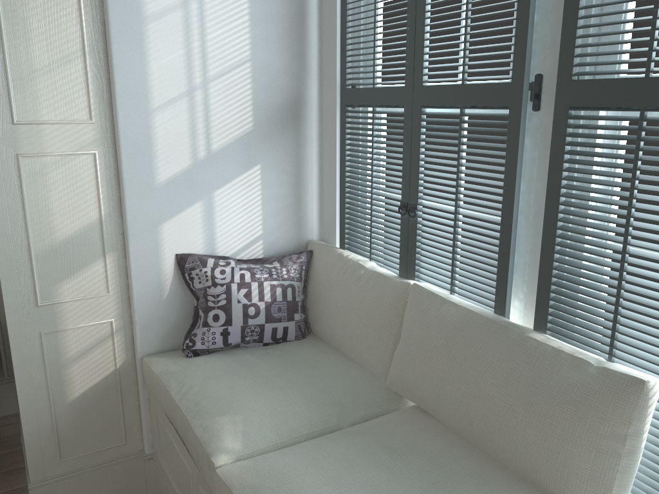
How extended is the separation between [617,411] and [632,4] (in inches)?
34.5

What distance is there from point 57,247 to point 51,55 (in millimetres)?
626

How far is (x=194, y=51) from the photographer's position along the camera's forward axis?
2.00 meters

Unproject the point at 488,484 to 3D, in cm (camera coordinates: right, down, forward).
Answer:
(38, 56, 135)

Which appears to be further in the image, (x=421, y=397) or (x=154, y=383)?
(x=154, y=383)

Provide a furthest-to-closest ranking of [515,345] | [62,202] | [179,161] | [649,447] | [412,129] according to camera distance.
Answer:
[179,161], [62,202], [412,129], [515,345], [649,447]

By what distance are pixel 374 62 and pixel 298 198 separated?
2.14 ft

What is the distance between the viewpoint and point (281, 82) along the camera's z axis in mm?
2187

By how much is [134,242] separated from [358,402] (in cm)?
97

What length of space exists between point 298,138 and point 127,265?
32.2 inches

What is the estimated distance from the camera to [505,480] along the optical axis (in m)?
1.36

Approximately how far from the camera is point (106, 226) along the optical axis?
6.57 feet

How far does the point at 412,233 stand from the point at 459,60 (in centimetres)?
55

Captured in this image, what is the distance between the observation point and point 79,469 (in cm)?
214

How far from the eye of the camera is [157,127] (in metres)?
1.99

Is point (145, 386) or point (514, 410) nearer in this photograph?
point (514, 410)

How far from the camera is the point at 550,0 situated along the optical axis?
1.38m

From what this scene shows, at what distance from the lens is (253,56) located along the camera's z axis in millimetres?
2108

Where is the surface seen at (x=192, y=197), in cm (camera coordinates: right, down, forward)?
(-50, -18, 210)

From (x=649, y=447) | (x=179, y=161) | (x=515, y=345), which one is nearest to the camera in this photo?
(x=649, y=447)

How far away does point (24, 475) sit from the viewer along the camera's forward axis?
2.41 meters

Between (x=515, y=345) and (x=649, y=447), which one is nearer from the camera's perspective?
(x=649, y=447)

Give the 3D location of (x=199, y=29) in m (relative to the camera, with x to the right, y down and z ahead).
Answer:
(-0.45, -0.76, 1.99)
